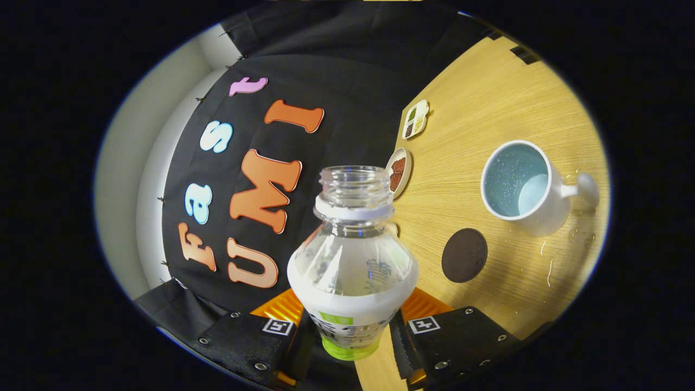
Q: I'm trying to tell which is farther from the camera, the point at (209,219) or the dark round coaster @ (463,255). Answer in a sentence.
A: Depth comparison of the point at (209,219) and the dark round coaster @ (463,255): the farther is the point at (209,219).
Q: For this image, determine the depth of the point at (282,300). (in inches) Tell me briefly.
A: The point at (282,300) lies at roughly 3.9in from the camera.
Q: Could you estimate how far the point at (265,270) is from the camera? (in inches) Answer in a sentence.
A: The camera sees the point at (265,270) at a depth of 28.2in.
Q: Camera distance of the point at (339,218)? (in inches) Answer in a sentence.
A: Seen from the camera, the point at (339,218) lies at a depth of 2.8in.
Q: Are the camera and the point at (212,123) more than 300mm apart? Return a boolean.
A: True
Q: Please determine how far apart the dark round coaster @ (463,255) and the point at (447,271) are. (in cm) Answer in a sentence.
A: As the crow flies, the dark round coaster @ (463,255) to the point at (447,271) is 4.7cm.
